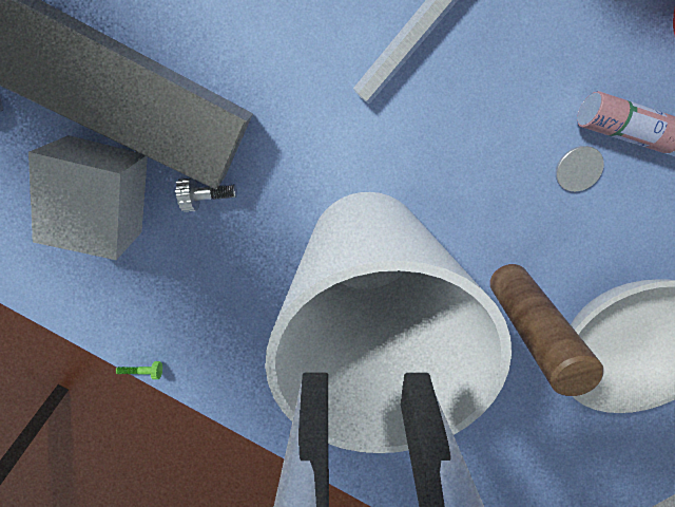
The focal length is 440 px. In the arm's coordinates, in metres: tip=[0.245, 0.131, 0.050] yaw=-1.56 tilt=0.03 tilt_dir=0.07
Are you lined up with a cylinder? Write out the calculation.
Cylinder: at (546, 333)
Spot straight below the gripper: (348, 224)
Gap right in the image ≈ 0.076 m
Gap up in the image ≈ -0.023 m
Image right, in the arm's axes = (cos(yaw), sin(yaw)) = (cos(-1.56), sin(-1.56)) = (0.011, -1.000)
Image up, in the arm's axes = (-sin(yaw), cos(yaw)) = (1.000, 0.011)
Move = gap right × image right + gap up × image up = 0.076 × (0.011, -1.000) + (-0.023) × (1.000, 0.011) = (-0.022, -0.076) m
Target = tip + move = (0.245, 0.131) + (-0.022, -0.076) = (0.223, 0.055) m
Distance to move = √((-0.022)² + (-0.076)²) = 0.079 m
Lined up (within 0.02 m)? 0.079 ≥ 0.02, so no
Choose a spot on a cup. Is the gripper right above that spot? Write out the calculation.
Cup: at (385, 325)
Spot straight below the gripper: (348, 224)
Gap right in the image ≈ 0.017 m
Gap up in the image ≈ -0.036 m
Image right, in the arm's axes = (cos(yaw), sin(yaw)) = (cos(-1.56), sin(-1.56)) = (0.011, -1.000)
Image up, in the arm's axes = (-sin(yaw), cos(yaw)) = (1.000, 0.011)
Move = gap right × image right + gap up × image up = 0.017 × (0.011, -1.000) + (-0.036) × (1.000, 0.011) = (-0.036, -0.017) m
Target = tip + move = (0.245, 0.131) + (-0.036, -0.017) = (0.209, 0.114) m
Distance to move = √((-0.036)² + (-0.017)²) = 0.040 m
Lined up (within 0.02 m)? 0.040 ≥ 0.02, so no
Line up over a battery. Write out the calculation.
Battery: at (628, 121)
Spot straight below the gripper: (348, 224)
Gap right in the image ≈ 0.109 m
Gap up in the image ≈ 0.050 m
Image right, in the arm's axes = (cos(yaw), sin(yaw)) = (cos(-1.56), sin(-1.56)) = (0.011, -1.000)
Image up, in the arm's axes = (-sin(yaw), cos(yaw)) = (1.000, 0.011)
Move = gap right × image right + gap up × image up = 0.109 × (0.011, -1.000) + 0.050 × (1.000, 0.011) = (0.051, -0.108) m
Target = tip + move = (0.245, 0.131) + (0.051, -0.108) = (0.296, 0.023) m
Distance to move = √(0.051² + (-0.108)²) = 0.119 m
Lined up before moving (within 0.02 m)? 0.119 ≥ 0.02, so no
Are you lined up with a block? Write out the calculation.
Block: at (87, 196)
Spot straight below the gripper: (348, 224)
Gap right in the image ≈ -0.102 m
Gap up in the image ≈ 0.021 m
Image right, in the arm's axes = (cos(yaw), sin(yaw)) = (cos(-1.56), sin(-1.56)) = (0.011, -1.000)
Image up, in the arm's axes = (-sin(yaw), cos(yaw)) = (1.000, 0.011)
Move = gap right × image right + gap up × image up = -0.102 × (0.011, -1.000) + 0.021 × (1.000, 0.011) = (0.020, 0.102) m
Target = tip + move = (0.245, 0.131) + (0.020, 0.102) = (0.265, 0.233) m
Distance to move = √(0.020² + 0.102²) = 0.104 m
Lined up (within 0.02 m)? 0.104 ≥ 0.02, so no
